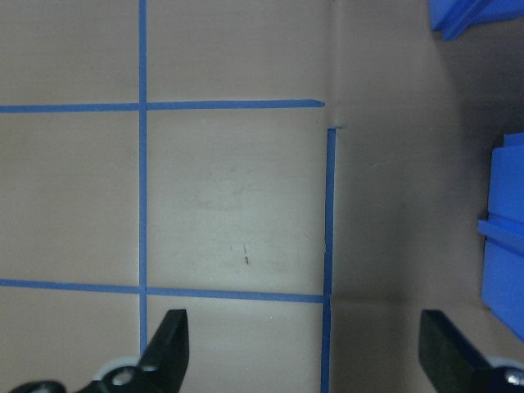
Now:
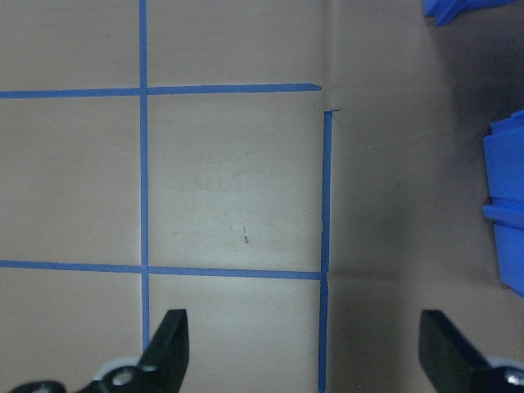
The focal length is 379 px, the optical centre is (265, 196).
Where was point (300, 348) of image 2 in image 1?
[302, 374]
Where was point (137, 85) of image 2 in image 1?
[137, 100]
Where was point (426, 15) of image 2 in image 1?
[433, 30]
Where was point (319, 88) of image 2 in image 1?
[323, 104]
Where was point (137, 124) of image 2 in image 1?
[136, 141]
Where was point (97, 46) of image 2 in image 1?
[97, 61]
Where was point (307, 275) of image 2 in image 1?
[309, 298]
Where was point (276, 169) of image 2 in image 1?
[278, 187]
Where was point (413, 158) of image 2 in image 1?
[419, 177]
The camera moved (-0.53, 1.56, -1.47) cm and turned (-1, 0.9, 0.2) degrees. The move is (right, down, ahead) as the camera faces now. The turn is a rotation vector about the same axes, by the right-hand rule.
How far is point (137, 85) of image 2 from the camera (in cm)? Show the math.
Match in image 1: (137, 100)
Lens distortion: small
With the camera's turn undone = (137, 100) rotated by (1, -0.9, -0.2) degrees = (129, 93)
Parallax in x = 129 - 137 = -8 px, too small to triangulate
Depth by eye ≈ 49.4 cm
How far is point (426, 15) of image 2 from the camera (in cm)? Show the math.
Match in image 1: (433, 30)
Lens distortion: small
With the camera's turn undone = (433, 30) rotated by (1, -0.9, -0.2) degrees = (427, 23)
Parallax in y = 23 - 15 = 8 px, too small to triangulate
Depth by eye ≈ 44.2 cm
